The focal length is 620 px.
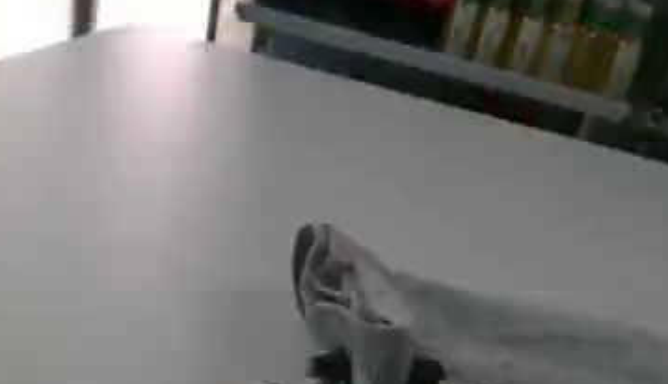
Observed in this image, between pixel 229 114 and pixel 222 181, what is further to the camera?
pixel 229 114

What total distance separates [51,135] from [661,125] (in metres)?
1.25

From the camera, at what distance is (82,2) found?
2.04 meters

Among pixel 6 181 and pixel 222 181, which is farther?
pixel 222 181

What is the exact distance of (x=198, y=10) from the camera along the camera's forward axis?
2.05 meters

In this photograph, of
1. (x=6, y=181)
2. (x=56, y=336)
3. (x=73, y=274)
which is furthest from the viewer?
(x=6, y=181)

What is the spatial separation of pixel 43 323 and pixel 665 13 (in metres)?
1.37

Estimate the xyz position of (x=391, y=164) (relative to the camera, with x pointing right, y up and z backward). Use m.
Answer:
(0.035, 0.016, -0.378)

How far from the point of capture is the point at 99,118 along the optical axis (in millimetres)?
346

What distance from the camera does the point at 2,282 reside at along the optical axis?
0.21 m

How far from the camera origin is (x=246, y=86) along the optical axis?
0.45 metres

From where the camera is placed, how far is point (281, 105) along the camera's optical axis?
42.7cm

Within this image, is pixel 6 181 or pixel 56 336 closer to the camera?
pixel 56 336

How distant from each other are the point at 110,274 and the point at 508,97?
1.29m

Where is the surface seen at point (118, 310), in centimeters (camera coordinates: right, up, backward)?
(-7.5, -4.1, -21.2)

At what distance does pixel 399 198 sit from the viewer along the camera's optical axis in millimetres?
338

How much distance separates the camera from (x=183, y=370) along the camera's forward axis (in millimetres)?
194

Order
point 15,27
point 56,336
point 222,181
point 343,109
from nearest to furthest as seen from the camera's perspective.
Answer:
1. point 56,336
2. point 222,181
3. point 343,109
4. point 15,27

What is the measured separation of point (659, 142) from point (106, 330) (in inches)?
52.15

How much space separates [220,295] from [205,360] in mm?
35

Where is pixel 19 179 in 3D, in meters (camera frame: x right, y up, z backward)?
(-0.139, 0.005, -0.272)

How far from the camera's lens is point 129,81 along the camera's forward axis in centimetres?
40.3

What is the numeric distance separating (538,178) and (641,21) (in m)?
1.06
